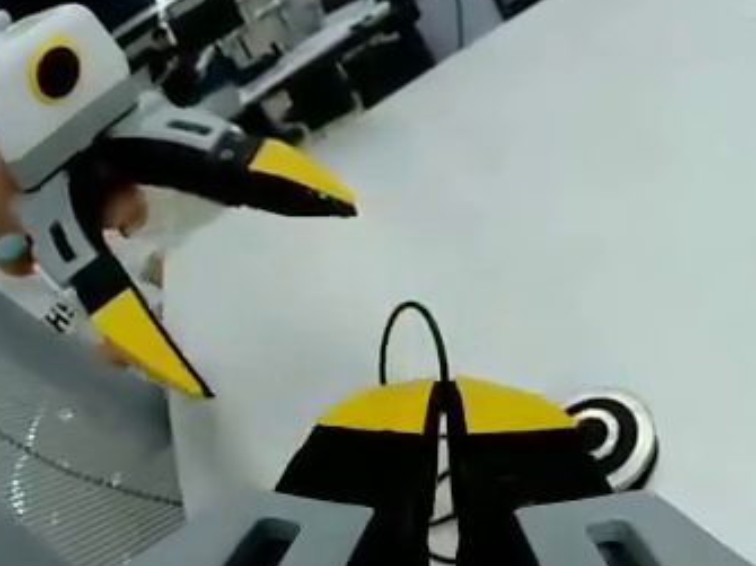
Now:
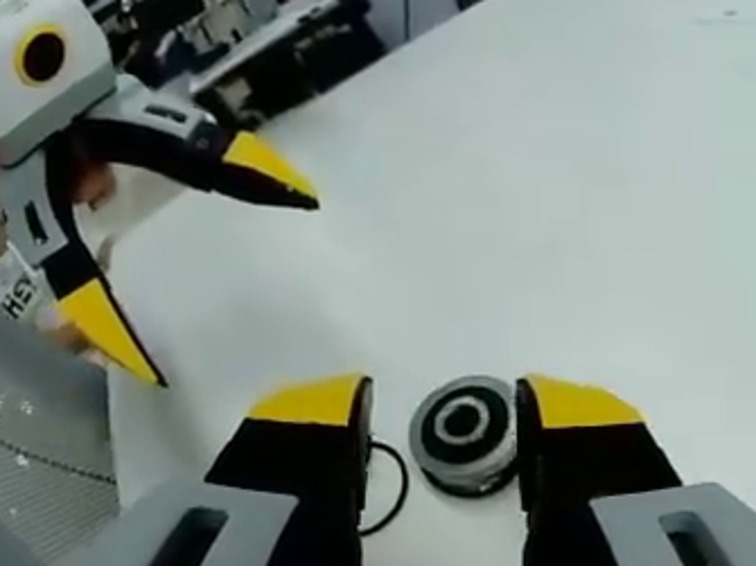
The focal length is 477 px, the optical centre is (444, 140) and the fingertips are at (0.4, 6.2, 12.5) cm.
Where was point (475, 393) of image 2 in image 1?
[598, 405]
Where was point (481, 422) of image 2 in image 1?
[611, 433]
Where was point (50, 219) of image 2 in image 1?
[78, 237]
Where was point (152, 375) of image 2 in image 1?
[197, 386]
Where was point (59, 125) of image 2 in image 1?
[81, 145]
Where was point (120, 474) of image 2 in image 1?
[185, 488]
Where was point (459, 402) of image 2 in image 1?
[584, 415]
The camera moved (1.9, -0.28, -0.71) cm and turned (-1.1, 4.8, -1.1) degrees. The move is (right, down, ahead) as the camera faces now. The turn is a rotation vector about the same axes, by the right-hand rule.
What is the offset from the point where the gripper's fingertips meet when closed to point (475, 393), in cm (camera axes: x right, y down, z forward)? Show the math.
Same point in image 1: (598, 405)
Lens distortion: too large to triangulate
Depth by eye ~ 14.8 cm
Right of the camera ~ 1.1 cm
Down from the camera ~ 8.8 cm
Offset = (right, down, depth) - fingertips = (1.1, 8.8, 14.8) - (0.4, 6.2, 12.5) = (0.7, 2.6, 2.3) cm
Between the fingers? no
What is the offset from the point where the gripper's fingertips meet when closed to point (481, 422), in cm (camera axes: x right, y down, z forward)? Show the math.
Same point in image 1: (611, 433)
Lens distortion: too large to triangulate
Depth by eye ~ 13.5 cm
Right of the camera ~ 1.2 cm
Down from the camera ~ 9.2 cm
Offset = (right, down, depth) - fingertips = (1.2, 9.2, 13.5) - (0.4, 6.2, 12.5) = (0.8, 3.0, 1.0) cm
Between the fingers? no
